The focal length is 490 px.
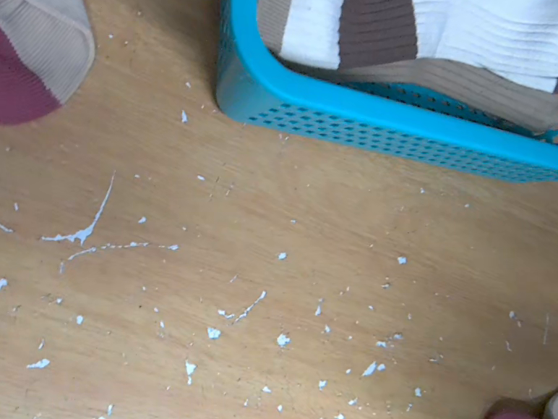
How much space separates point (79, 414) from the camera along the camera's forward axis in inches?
9.67

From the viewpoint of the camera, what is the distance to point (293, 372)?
0.324m

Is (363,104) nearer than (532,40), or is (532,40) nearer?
(363,104)

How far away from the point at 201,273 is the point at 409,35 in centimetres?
20.0

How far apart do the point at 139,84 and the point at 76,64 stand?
40 mm

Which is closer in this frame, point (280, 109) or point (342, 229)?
point (280, 109)

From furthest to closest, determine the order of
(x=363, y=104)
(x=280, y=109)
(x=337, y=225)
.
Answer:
(x=337, y=225)
(x=280, y=109)
(x=363, y=104)

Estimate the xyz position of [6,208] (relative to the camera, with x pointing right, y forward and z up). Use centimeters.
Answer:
(-15.0, 24.6, 0.1)

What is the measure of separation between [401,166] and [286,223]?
115mm

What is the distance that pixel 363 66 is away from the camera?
0.346 metres

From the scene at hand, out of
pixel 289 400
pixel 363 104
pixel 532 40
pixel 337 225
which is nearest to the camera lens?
pixel 363 104

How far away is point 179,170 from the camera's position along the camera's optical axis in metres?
0.307

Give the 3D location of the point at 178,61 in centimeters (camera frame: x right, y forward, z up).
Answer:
(-6.7, 32.1, 8.9)

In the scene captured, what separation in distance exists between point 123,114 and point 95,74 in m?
0.028

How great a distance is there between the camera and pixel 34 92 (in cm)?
25.9

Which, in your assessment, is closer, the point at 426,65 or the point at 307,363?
the point at 307,363

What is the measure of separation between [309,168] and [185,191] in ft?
0.321

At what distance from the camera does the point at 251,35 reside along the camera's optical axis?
225mm

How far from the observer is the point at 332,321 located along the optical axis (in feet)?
1.143

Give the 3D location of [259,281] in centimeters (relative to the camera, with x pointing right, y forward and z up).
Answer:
(-1.4, 32.3, -4.5)

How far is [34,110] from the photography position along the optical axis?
261 millimetres

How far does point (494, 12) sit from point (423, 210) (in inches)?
5.34

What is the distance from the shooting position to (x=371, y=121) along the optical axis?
255mm
